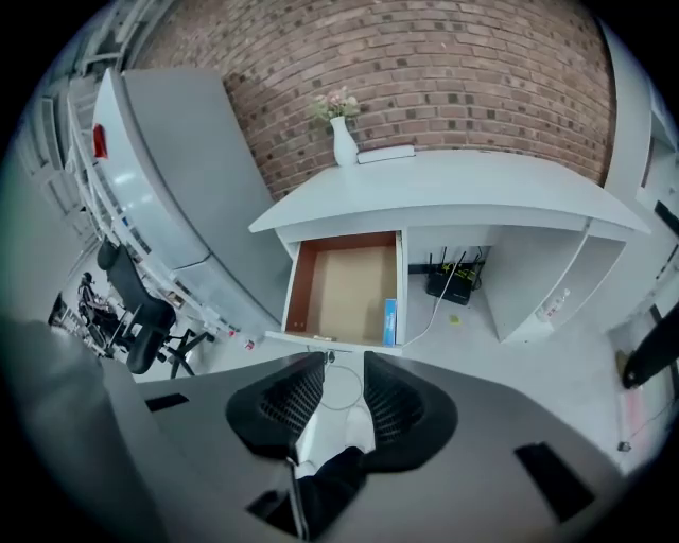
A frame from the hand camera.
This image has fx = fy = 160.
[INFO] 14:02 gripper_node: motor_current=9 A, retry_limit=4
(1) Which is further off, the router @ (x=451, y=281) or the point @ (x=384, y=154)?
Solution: The router, it's more distant.
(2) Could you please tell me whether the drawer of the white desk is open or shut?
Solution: The drawer is open.
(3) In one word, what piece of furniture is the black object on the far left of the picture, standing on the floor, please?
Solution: Chair
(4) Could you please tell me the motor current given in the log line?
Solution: 9 A
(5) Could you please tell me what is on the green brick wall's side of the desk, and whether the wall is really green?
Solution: The wall is reddish-brown, not green; a vase is there.
